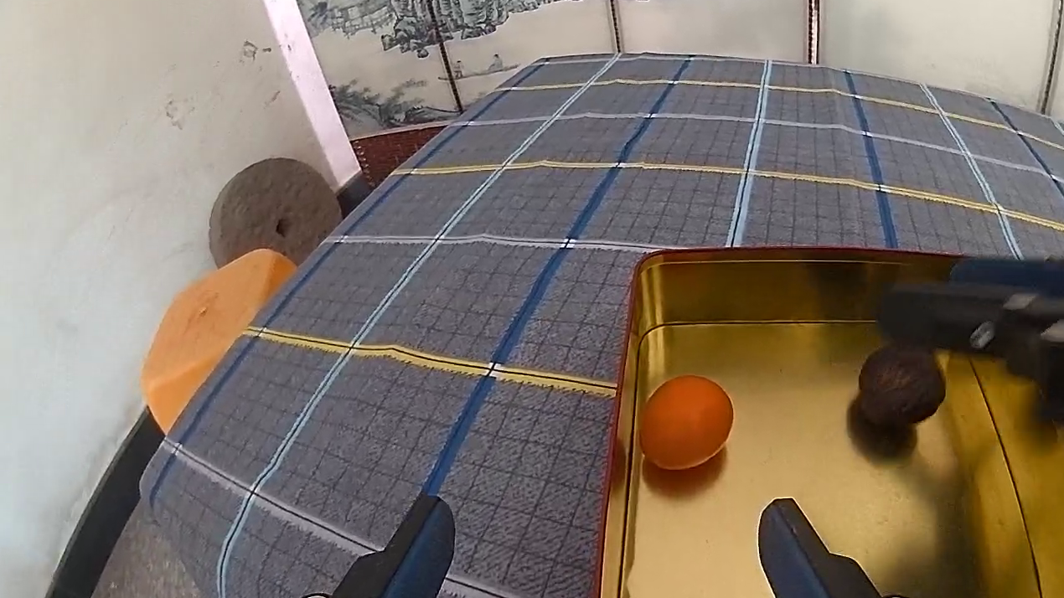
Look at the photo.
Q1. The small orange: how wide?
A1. 36mm, roughly.

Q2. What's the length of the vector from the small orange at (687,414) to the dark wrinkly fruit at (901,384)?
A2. Somewhere around 93mm.

